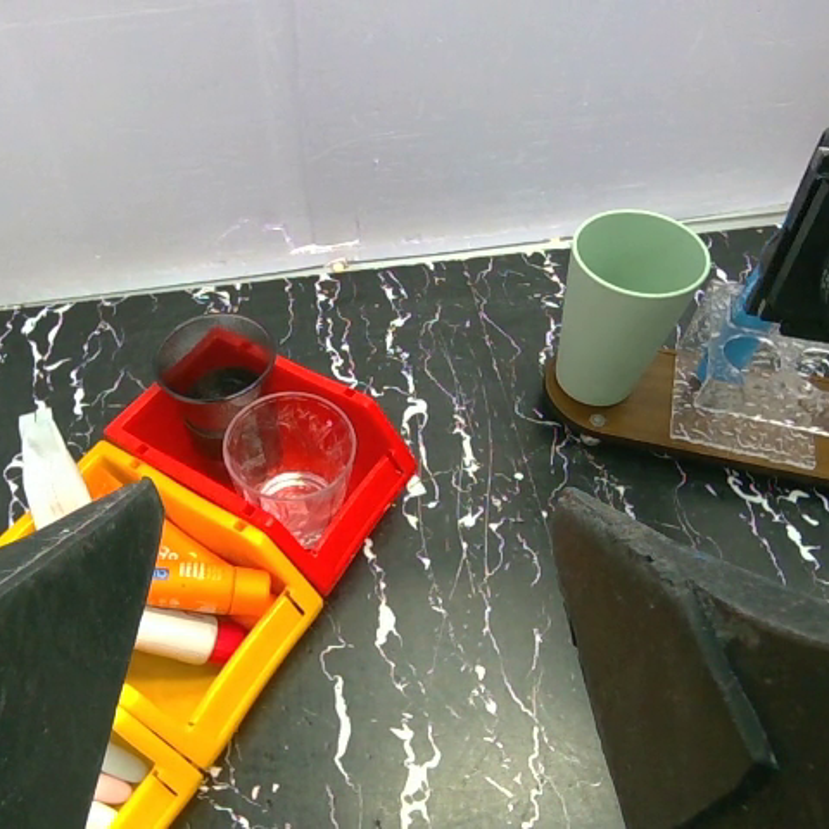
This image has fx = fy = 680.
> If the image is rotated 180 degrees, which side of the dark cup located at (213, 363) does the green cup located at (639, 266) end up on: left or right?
left
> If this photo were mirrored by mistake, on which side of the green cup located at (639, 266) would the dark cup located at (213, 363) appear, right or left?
right
